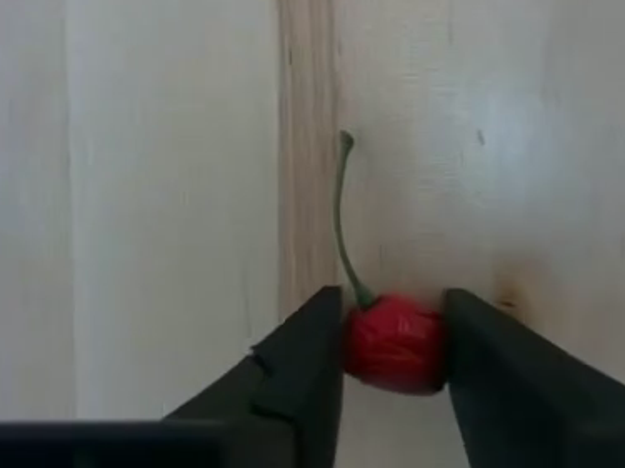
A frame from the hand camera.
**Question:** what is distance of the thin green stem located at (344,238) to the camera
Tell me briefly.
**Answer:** 0.117 m from the camera.

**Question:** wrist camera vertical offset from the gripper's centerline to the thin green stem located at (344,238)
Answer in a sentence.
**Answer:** The thin green stem located at (344,238) is 0.012 m up.

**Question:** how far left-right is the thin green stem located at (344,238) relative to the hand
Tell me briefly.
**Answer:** Close to 0.010 m to the left.

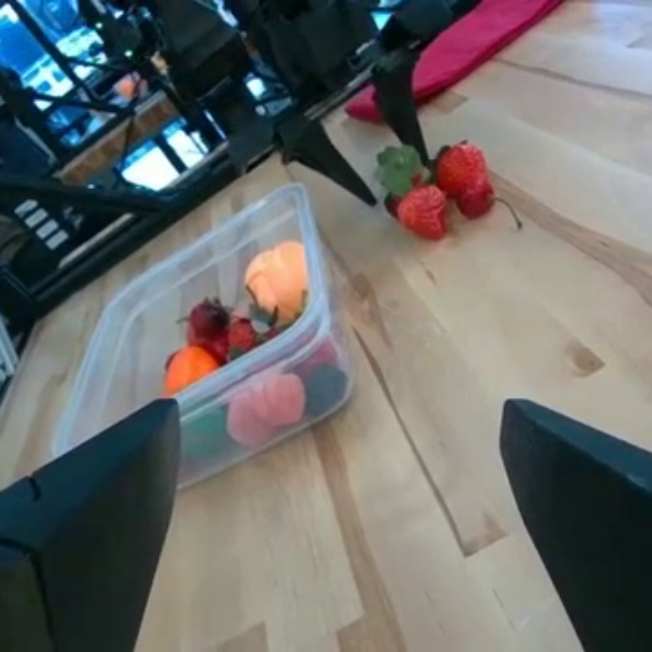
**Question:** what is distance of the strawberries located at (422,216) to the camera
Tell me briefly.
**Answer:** 0.366 m from the camera.

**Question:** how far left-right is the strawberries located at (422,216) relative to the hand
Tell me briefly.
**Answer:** Close to 0.062 m to the right.

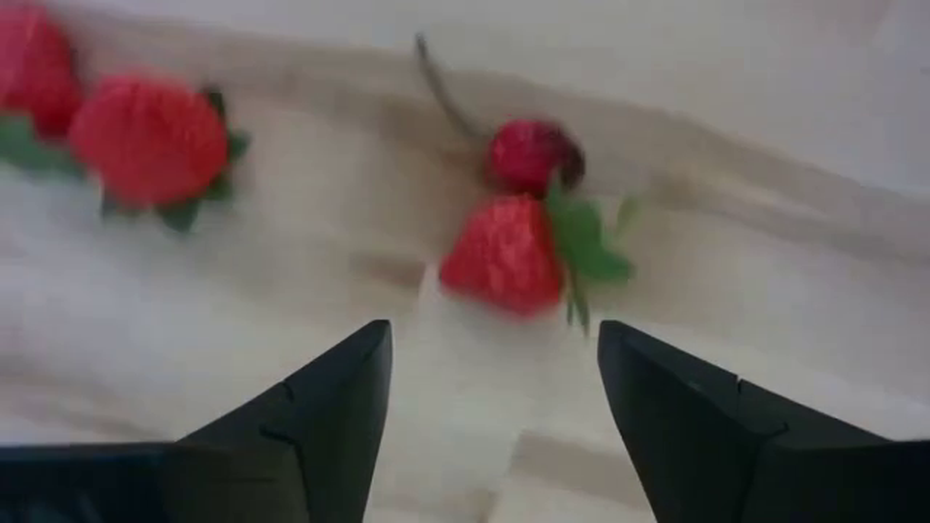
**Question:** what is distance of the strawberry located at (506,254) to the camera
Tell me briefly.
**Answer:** 0.116 m from the camera.

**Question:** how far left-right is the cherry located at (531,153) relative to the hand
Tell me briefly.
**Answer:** Close to 0.006 m to the right.

